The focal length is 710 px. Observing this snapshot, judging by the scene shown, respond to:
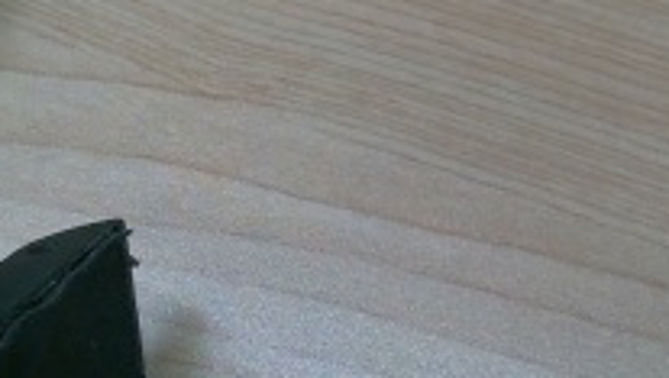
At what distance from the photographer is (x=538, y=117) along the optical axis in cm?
11.0

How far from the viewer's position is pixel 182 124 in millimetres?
117

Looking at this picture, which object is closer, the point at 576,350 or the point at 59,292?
the point at 59,292

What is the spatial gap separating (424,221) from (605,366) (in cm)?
3.3

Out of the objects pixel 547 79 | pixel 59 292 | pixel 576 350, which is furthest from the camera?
pixel 547 79

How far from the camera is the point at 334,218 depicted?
0.105m

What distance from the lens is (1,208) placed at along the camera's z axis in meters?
0.113

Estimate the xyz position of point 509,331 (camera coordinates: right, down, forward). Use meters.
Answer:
(0.024, 0.020, 0.094)

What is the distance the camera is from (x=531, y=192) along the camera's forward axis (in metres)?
0.104

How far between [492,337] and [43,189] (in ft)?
0.235

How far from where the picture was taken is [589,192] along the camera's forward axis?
0.103 m

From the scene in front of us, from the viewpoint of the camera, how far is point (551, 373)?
0.091m

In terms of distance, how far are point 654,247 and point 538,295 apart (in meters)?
0.019

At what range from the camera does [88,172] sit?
0.374ft

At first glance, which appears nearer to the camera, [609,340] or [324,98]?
[609,340]

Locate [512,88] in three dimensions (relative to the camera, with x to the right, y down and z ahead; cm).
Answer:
(2.9, -1.6, 11.3)

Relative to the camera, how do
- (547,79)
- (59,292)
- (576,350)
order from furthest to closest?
(547,79) → (576,350) → (59,292)

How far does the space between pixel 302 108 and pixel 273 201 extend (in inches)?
0.69

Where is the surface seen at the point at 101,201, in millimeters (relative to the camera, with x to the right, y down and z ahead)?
(-35, 2, 111)

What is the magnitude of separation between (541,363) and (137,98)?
0.076m

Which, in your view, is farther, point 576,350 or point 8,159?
point 8,159

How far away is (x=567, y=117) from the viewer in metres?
0.109

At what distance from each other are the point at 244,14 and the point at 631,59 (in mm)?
67
